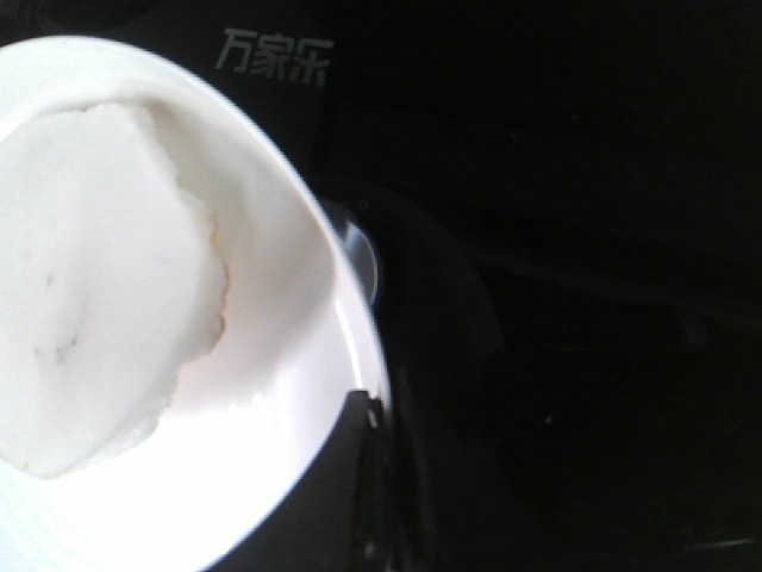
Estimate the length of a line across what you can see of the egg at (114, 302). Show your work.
Physical size ≈ 7.7 cm
Endpoints: (114, 104), (114, 454)
Apparent size = 454 - 104 = 350 px
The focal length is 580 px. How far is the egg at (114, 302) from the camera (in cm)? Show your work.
Depth = focal length * physical size / apparent size = 580 * 7.7 / 350 = 12.8 cm
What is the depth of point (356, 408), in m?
0.096
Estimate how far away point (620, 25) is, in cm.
15.7
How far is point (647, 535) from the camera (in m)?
0.144
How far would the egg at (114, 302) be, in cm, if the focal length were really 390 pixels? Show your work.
Depth = focal length * physical size / apparent size = 390 * 7.7 / 350 = 8.6 cm
